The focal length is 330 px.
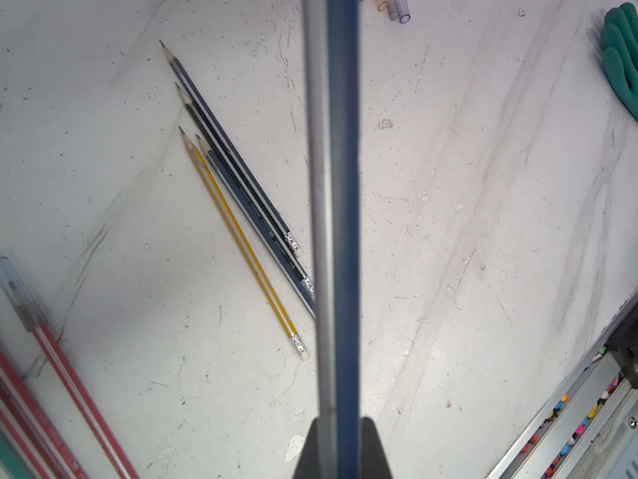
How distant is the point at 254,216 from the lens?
0.836 ft

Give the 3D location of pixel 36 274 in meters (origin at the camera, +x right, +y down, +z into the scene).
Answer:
(-0.182, 0.022, 0.227)

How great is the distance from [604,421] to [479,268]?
0.634 ft

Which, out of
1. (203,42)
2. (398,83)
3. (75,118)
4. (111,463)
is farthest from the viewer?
(398,83)

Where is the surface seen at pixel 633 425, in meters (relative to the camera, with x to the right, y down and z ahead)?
(0.313, 0.173, 0.293)

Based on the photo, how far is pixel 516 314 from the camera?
29.0 centimetres

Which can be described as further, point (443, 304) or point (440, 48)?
point (440, 48)

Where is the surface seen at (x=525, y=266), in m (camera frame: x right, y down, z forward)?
(0.202, 0.025, 0.301)

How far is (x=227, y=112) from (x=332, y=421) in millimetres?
259

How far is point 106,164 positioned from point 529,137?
0.384 m

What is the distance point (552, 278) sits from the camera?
0.305 meters

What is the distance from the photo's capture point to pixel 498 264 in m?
0.295

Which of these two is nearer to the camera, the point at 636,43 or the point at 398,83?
the point at 398,83

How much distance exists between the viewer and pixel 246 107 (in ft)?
0.900

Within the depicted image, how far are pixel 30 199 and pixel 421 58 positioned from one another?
334 mm

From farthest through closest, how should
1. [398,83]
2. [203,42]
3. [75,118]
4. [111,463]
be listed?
[398,83] > [203,42] > [75,118] > [111,463]

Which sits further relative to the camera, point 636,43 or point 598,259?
point 636,43

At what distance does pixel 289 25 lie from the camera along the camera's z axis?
29.5 cm

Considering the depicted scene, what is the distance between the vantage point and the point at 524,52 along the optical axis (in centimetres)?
34.9

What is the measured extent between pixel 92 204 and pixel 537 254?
38.0 centimetres

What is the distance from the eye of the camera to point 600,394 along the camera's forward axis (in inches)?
11.65

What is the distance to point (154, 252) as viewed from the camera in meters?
0.242

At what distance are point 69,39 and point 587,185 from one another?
1.595 ft
